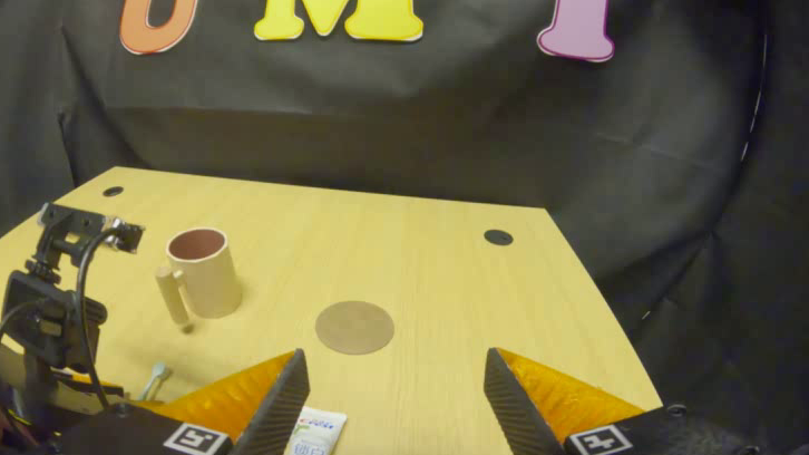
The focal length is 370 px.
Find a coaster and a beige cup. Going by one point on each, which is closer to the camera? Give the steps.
Coaster: at (353, 321), depth ≈ 41.5 cm
Beige cup: at (201, 271), depth ≈ 35.9 cm
Comparison: 35.9 < 41.5
Closer: beige cup
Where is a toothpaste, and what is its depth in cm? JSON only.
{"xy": [319, 424], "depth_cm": 27.2}
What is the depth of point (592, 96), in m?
0.61
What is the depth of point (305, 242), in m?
0.58
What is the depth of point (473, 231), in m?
0.64
